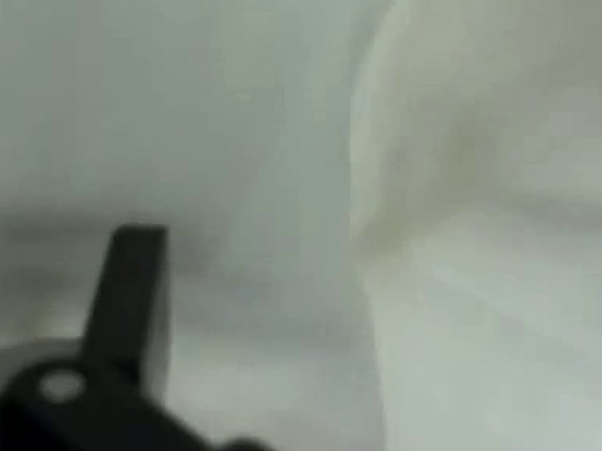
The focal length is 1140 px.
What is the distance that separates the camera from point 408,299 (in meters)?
0.271

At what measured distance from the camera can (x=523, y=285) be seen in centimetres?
27.1

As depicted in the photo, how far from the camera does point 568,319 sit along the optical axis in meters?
0.278

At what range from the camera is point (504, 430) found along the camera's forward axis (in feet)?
0.941

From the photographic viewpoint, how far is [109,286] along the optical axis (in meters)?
0.136

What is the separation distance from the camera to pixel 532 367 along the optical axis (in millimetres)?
281

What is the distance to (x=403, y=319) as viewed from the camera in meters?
0.273

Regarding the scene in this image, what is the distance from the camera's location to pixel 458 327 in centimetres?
27.6
